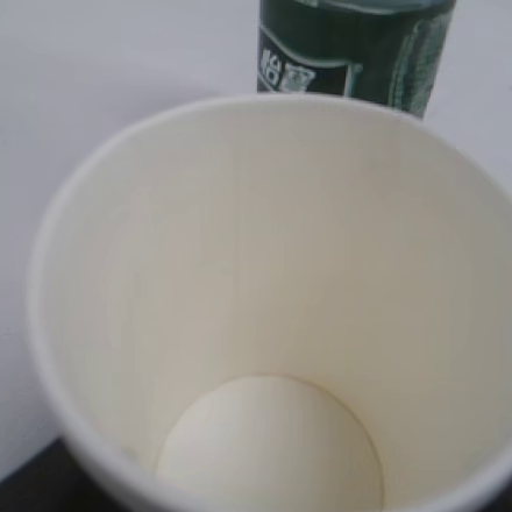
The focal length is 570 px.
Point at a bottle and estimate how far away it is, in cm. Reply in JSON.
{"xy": [371, 51], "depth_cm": 16.6}
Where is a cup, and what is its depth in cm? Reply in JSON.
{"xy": [297, 317], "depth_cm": 14.2}
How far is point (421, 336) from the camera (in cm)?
11.8
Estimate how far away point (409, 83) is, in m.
0.178
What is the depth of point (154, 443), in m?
0.137
